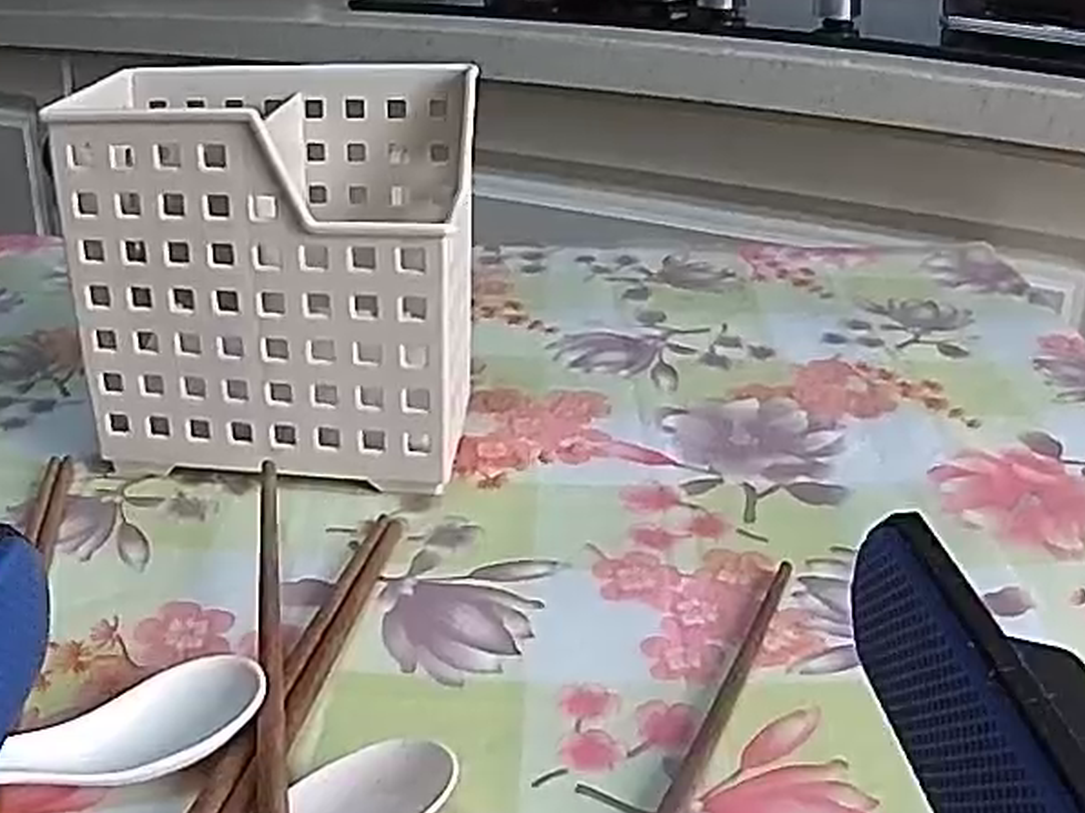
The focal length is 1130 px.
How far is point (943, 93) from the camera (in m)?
0.713
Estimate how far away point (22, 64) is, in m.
1.259
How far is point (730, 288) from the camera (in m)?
0.616
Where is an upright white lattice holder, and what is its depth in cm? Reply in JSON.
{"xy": [266, 279], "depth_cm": 39.3}
